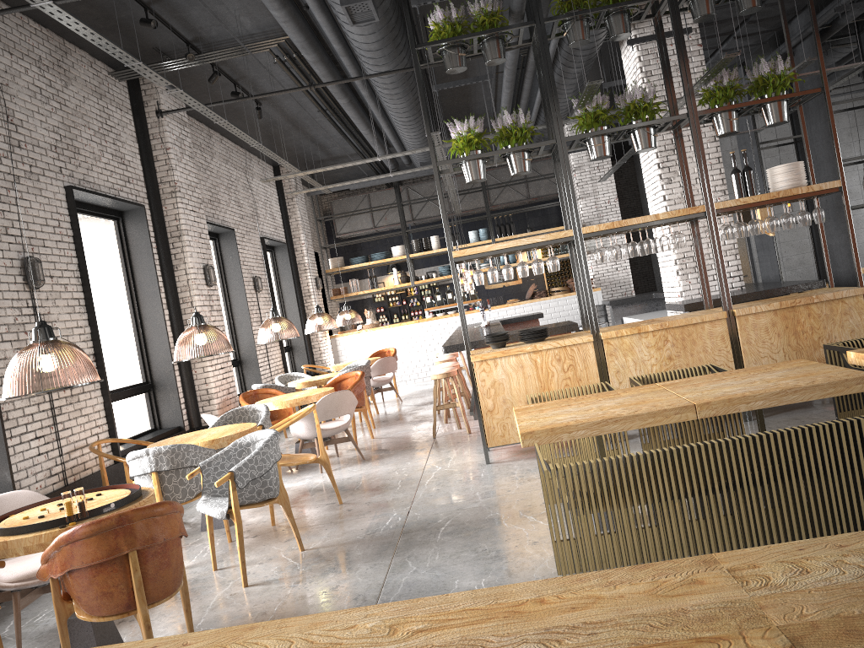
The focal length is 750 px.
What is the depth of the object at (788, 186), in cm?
712.7
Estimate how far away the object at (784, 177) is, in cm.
712.5
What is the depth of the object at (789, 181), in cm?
712.6
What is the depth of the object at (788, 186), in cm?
712.5
